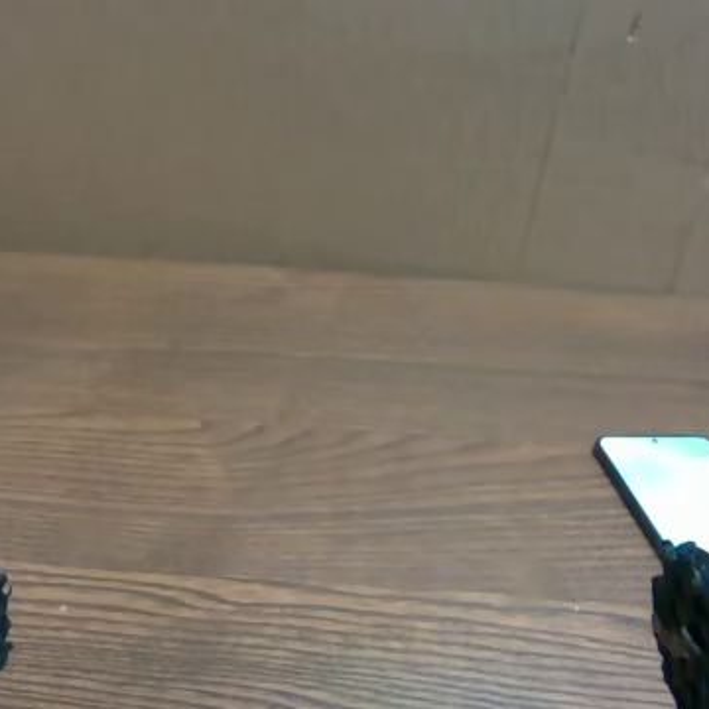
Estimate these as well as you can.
Ignoring sideways offset, the phone is ahead of the fingertips along the tool axis by 21 centimetres.
Centering the tool tip on the phone calls for a sideways translation of 21 centimetres right.
